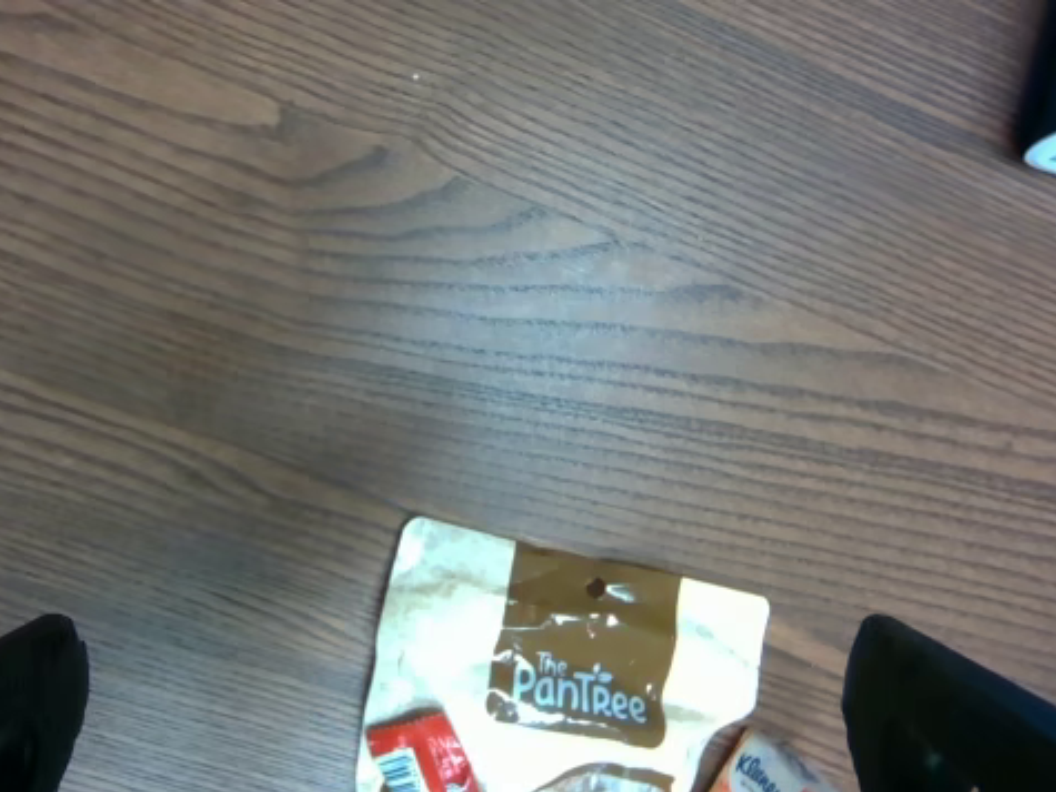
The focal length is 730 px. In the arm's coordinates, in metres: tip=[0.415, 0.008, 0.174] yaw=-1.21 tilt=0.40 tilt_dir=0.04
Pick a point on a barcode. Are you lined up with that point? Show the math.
Barcode: at (399, 768)
Spot straight below the gripper: (391, 455)
Error right in the picture ≈ 0.002 m
Error up in the picture ≈ -0.114 m
Picture right, in the arm's axes = (cos(yaw), sin(yaw)) = (cos(-1.21), sin(-1.21)) = (0.353, -0.936)
Picture up, in the arm's axes = (-sin(yaw), cos(yaw)) = (0.936, 0.353)
Move = error right × picture right + error up × picture up = 0.002 × (0.353, -0.936) + (-0.114) × (0.936, 0.353) = (-0.106, -0.042) m
New position = tip + move = (0.415, 0.008) + (-0.106, -0.042) = (0.309, -0.034) m
Length of the move = √((-0.106)² + (-0.042)²) = 0.114 m
Lined up (within 0.02 m)? 0.114 ≥ 0.02, so no
